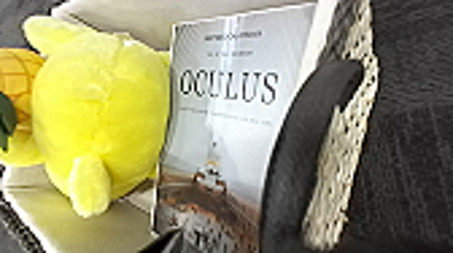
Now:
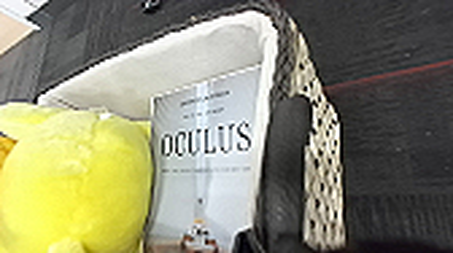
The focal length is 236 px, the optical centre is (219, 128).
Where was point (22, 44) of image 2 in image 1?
out of view
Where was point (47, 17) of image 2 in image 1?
out of view
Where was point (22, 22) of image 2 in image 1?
out of view
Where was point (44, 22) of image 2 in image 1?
out of view
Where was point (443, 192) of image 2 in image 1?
out of view
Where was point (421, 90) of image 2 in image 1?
out of view
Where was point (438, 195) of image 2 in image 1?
out of view
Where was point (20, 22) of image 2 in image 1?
out of view
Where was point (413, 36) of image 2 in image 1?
out of view
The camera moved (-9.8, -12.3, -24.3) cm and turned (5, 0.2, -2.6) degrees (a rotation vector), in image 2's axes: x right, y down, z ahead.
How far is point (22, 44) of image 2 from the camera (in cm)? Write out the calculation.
In image 1: out of view, so can't triangulate
Estimated depth ≈ 185.9 cm
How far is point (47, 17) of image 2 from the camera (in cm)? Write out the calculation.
In image 1: out of view, so can't triangulate
Estimated depth ≈ 164.2 cm
